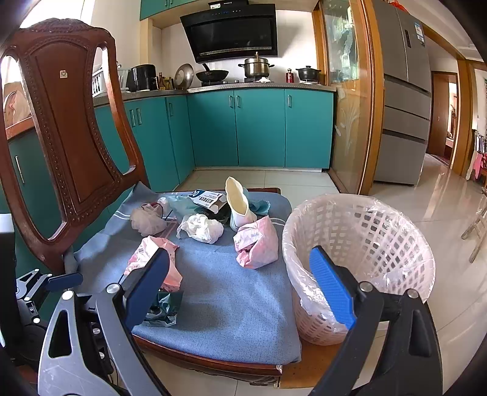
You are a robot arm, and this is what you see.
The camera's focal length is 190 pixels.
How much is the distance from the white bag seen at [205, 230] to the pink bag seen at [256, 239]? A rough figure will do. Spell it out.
four inches
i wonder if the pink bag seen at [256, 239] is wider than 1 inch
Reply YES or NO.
YES
